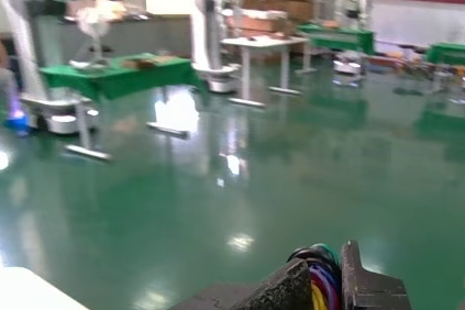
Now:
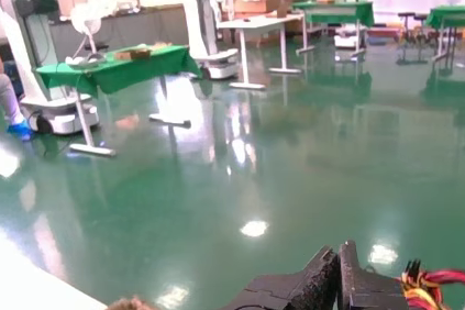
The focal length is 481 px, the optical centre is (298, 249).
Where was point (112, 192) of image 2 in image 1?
[105, 196]
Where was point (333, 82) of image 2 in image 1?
[331, 106]
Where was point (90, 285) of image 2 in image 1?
[74, 287]
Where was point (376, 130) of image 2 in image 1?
[369, 157]
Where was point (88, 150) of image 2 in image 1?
[84, 152]
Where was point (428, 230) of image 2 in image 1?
[410, 260]
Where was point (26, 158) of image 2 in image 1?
[21, 155]
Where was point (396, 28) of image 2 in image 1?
[396, 58]
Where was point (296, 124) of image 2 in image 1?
[291, 144]
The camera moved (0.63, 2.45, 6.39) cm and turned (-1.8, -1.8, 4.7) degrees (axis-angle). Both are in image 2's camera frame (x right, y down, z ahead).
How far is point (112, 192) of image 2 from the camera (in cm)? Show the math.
Same point in image 1: (105, 196)
Lens distortion: small
Without the rotation = (105, 196) rotated by (1.8, 1.8, -4.7) degrees = (117, 197)
Shift in x = 117 − 112 = 5 px, too small to triangulate
Depth ≈ 332.8 cm
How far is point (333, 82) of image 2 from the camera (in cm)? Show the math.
Same point in image 1: (331, 106)
Lens distortion: small
Without the rotation = (331, 106) rotated by (1.8, 1.8, -4.7) degrees = (334, 86)
Shift in y = 86 − 82 = 4 px, too small to triangulate
Depth ≈ 562.7 cm
